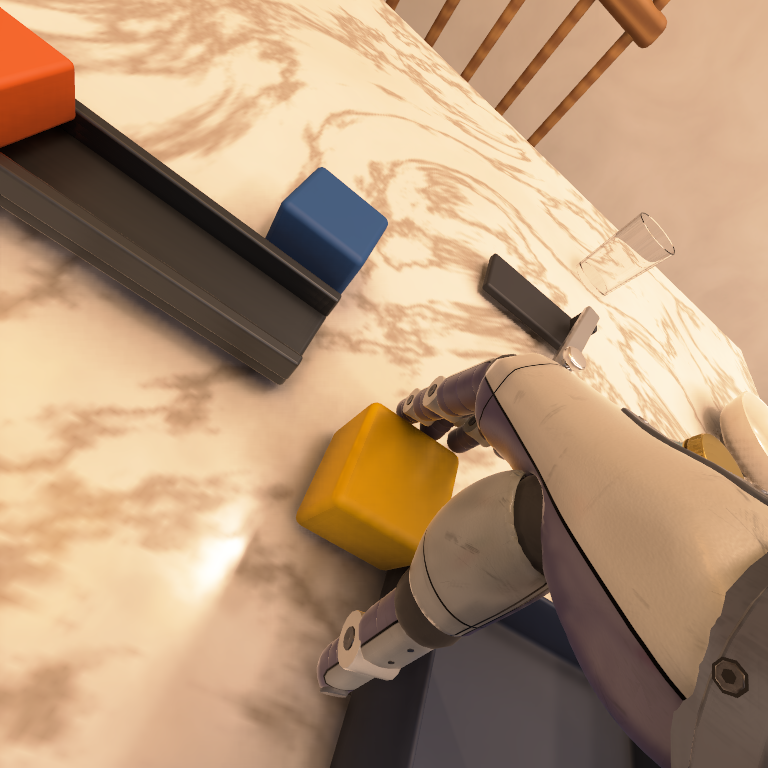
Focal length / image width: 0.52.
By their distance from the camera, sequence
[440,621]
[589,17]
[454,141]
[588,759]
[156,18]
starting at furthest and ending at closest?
[589,17] → [454,141] → [156,18] → [588,759] → [440,621]

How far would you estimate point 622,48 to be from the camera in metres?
0.773

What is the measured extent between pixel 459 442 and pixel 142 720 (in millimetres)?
173

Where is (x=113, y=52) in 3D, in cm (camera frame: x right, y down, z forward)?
(-18.9, -23.1, 28.9)

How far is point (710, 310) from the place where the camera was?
8.050ft

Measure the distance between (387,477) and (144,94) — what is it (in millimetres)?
311

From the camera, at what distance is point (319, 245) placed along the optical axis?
0.833 ft

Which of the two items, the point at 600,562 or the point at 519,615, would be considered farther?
the point at 519,615

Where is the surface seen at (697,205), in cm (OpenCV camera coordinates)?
(158.5, -90.3, 209.6)

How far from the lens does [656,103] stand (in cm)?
186.5

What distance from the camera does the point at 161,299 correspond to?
8.25 inches

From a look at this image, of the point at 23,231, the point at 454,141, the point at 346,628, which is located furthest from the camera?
the point at 454,141

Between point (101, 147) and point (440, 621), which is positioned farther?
point (101, 147)

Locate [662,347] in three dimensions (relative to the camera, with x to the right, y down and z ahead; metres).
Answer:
(0.417, -0.055, 0.621)

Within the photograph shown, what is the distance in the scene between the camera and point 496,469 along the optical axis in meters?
0.309

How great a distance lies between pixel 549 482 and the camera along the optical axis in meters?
0.088

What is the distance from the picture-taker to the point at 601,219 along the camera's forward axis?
2.454ft

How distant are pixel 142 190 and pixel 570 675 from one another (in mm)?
382

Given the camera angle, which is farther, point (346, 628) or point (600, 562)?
point (346, 628)

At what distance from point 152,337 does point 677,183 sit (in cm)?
260.9

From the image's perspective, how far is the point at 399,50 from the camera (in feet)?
1.915

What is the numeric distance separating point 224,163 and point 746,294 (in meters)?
2.979

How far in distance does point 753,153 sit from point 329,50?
234.8 centimetres
